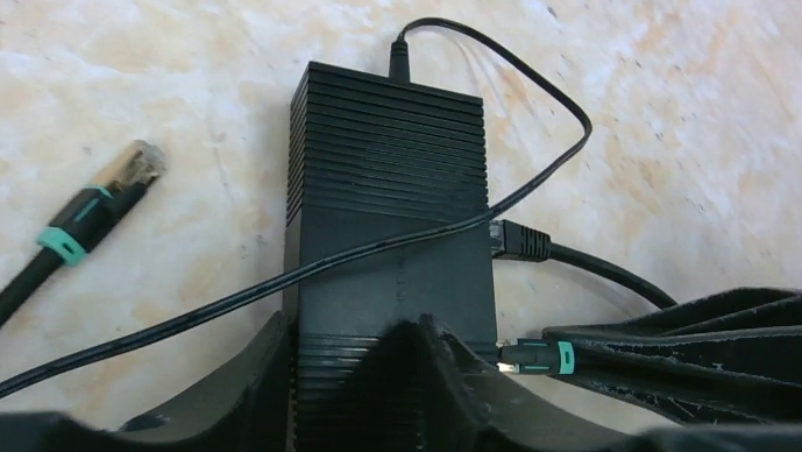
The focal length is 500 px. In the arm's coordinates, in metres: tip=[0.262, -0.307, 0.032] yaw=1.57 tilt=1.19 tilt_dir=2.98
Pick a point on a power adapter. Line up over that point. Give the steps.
Power adapter: at (385, 140)
Going straight down, the gripper lands at: (362, 327)
Error right in the picture ≈ 0.006 m
Error up in the picture ≈ 0.060 m
Picture right, in the arm's axes = (cos(yaw), sin(yaw)) = (cos(1.57), sin(1.57)) = (0.001, 1.000)
Picture up, in the arm's axes = (-sin(yaw), cos(yaw)) = (-1.000, 0.001)
Move = error right * picture right + error up * picture up = 0.006 * (0.001, 1.000) + 0.060 * (-1.000, 0.001) = (-0.060, 0.006) m
Target = tip + move = (0.262, -0.307) + (-0.060, 0.006) = (0.202, -0.301) m
Distance to move = sqrt((-0.060)^2 + 0.006^2) = 0.060 m
Lined up to begin with (within 0.02 m)? 0.060 >= 0.02, so no
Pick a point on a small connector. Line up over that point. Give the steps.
Small connector: at (108, 197)
Going straight down, the gripper lands at: (362, 327)
Error right in the picture ≈ -0.074 m
Error up in the picture ≈ 0.035 m
Picture right, in the arm's axes = (cos(yaw), sin(yaw)) = (cos(1.57), sin(1.57)) = (0.001, 1.000)
Picture up, in the arm's axes = (-sin(yaw), cos(yaw)) = (-1.000, 0.001)
Move = error right * picture right + error up * picture up = -0.074 * (0.001, 1.000) + 0.035 * (-1.000, 0.001) = (-0.035, -0.074) m
Target = tip + move = (0.262, -0.307) + (-0.035, -0.074) = (0.227, -0.381) m
Distance to move = sqrt((-0.035)^2 + (-0.074)^2) = 0.082 m
Lined up to begin with (within 0.02 m)? 0.082 >= 0.02, so no
